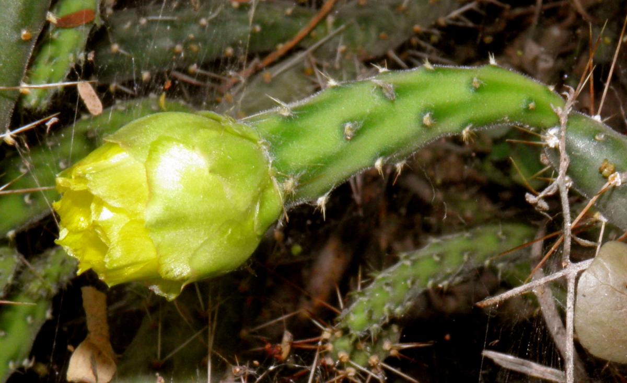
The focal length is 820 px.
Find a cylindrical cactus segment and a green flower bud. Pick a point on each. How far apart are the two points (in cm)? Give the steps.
Cylindrical cactus segment: at (392, 120), depth: about 16.2 cm
Green flower bud: at (168, 201), depth: about 13.7 cm
Offset across the image: about 4.3 cm
Depth offset = 16.2 - 13.7 = 2.5 cm
Distance = sqrt(offset across the image^2 + depth offset^2) = sqrt(4.3^2 + 2.5^2) = 5.0 cm
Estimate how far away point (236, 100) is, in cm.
23.0
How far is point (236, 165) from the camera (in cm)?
14.4
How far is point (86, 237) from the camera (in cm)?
14.4
